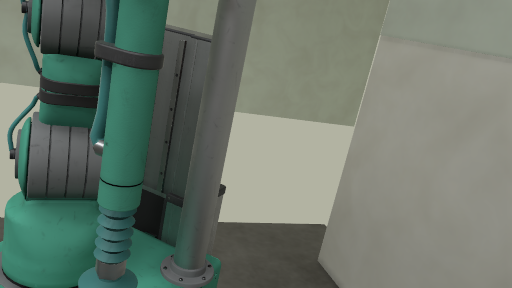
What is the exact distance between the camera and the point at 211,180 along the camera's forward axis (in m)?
0.645

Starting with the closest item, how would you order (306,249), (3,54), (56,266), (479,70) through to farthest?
1. (56,266)
2. (479,70)
3. (306,249)
4. (3,54)

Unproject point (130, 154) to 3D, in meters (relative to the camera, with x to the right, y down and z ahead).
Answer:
(-0.051, 0.004, 0.172)

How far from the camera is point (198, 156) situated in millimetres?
635

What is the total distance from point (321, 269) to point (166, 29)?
6.758ft

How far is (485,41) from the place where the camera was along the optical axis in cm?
161.1

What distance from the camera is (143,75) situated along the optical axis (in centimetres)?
16.3

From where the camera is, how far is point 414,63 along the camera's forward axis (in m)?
1.960

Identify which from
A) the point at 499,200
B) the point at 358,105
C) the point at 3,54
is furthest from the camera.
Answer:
the point at 358,105

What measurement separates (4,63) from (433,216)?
4929mm

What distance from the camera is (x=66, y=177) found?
0.569m

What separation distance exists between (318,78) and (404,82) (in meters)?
4.335

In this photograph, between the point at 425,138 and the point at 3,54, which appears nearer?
the point at 425,138

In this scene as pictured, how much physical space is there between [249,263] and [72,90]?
2002 mm

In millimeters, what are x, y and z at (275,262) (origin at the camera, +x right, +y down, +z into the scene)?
(113, 684, 2459)

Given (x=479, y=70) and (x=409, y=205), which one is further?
(x=409, y=205)

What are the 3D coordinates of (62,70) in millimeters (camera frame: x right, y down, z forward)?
(-242, -92, 533)

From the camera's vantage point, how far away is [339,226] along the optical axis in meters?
2.397

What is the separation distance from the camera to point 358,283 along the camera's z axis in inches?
86.42

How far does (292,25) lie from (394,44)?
395.2cm

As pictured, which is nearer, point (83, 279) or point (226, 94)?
point (83, 279)

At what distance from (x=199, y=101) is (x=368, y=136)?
165.9 centimetres

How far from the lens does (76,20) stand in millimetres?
510
